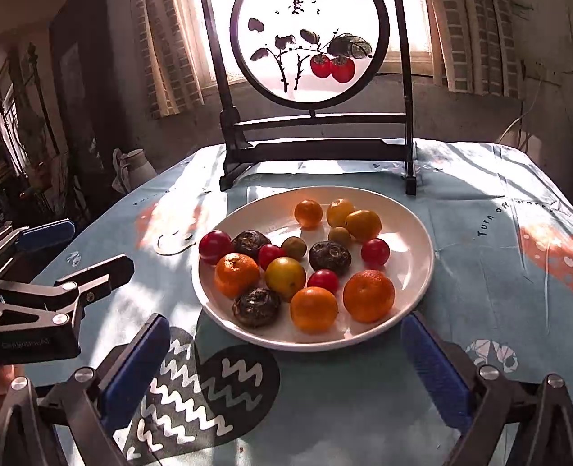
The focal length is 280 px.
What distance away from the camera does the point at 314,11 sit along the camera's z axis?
343mm

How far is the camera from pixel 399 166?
498 mm

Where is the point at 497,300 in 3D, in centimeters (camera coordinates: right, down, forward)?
(19.7, 6.3, 19.9)

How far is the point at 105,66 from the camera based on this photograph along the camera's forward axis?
3.769 feet

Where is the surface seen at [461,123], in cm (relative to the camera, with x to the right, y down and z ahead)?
(65.9, -41.3, 83.3)

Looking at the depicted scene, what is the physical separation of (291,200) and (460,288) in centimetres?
24.9

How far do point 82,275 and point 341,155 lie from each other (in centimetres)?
45.3

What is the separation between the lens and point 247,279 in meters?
0.258

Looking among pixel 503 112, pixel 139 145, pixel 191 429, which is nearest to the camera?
pixel 191 429

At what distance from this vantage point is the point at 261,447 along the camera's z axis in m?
0.156

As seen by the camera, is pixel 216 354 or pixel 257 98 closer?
pixel 216 354

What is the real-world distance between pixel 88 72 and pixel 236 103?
982 millimetres

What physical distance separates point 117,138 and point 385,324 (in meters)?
1.753

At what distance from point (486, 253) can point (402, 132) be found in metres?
0.822

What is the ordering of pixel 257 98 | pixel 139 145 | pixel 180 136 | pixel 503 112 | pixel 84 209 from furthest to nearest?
pixel 84 209, pixel 139 145, pixel 180 136, pixel 257 98, pixel 503 112

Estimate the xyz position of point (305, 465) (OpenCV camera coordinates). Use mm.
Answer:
(13, 158, 140)

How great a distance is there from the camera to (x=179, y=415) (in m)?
0.182

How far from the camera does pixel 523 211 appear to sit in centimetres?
28.6

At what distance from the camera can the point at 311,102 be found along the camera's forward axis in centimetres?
44.9

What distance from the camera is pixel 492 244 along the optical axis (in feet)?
0.849

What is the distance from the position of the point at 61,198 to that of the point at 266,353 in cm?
205.9

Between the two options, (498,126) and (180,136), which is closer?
(498,126)

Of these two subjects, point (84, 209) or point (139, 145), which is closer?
point (139, 145)
